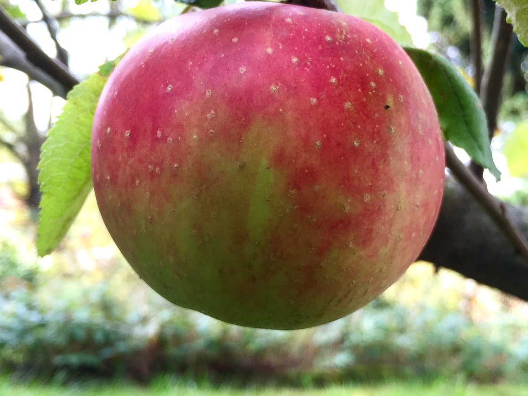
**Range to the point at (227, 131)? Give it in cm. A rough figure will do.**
Around 19 cm.

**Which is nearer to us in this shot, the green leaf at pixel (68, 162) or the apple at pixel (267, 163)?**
The apple, it seems.

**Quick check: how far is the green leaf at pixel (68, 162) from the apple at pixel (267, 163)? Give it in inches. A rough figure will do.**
Estimated: 3 in.

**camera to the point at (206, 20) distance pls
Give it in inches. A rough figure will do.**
That's 8 in.

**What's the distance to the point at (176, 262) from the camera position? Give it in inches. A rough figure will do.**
About 8 in.

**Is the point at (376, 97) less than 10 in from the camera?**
Yes.

